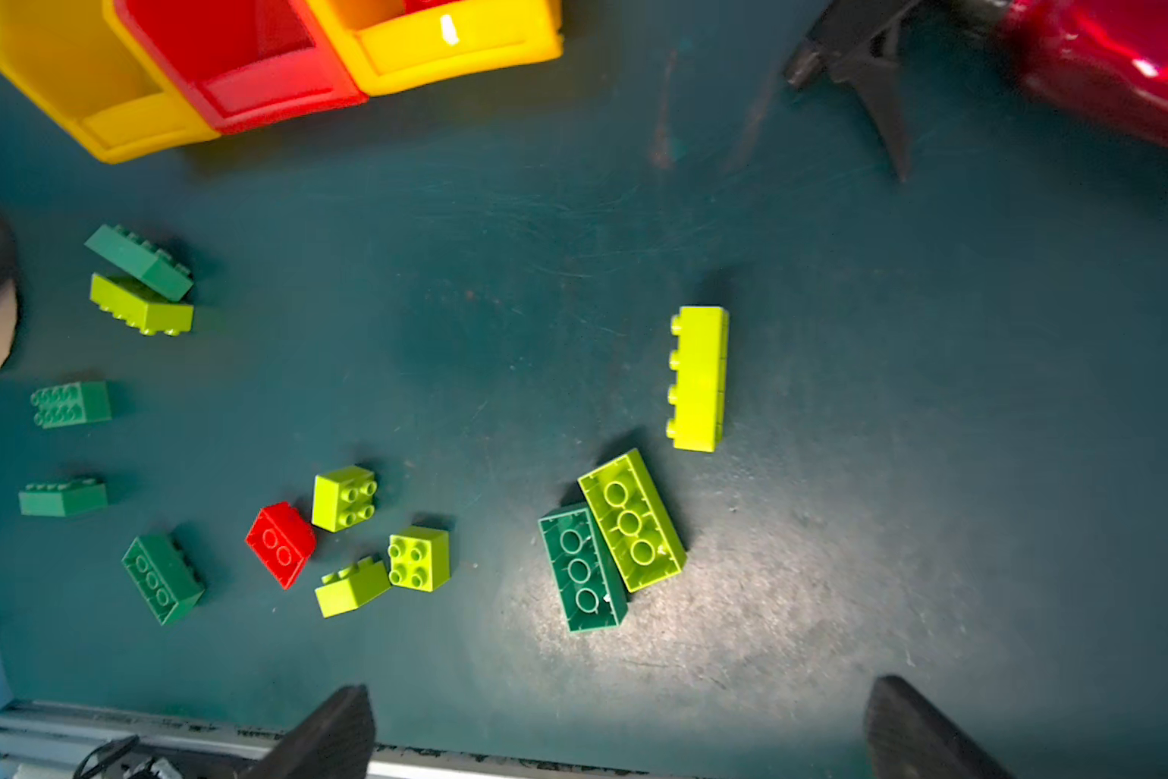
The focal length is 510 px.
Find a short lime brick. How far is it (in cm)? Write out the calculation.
Pixel: (418, 551)
Endpoints: (390, 559), (449, 559)
Size in the image = 449 − 390 = 59 px
Real size ≈ 3.8 cm
Depth = focal length × real size / size in the image = 510 × 3.8 / 59 = 32.8 cm
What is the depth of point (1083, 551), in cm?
22.4
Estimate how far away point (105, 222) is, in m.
0.42
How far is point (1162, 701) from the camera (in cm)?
22.1
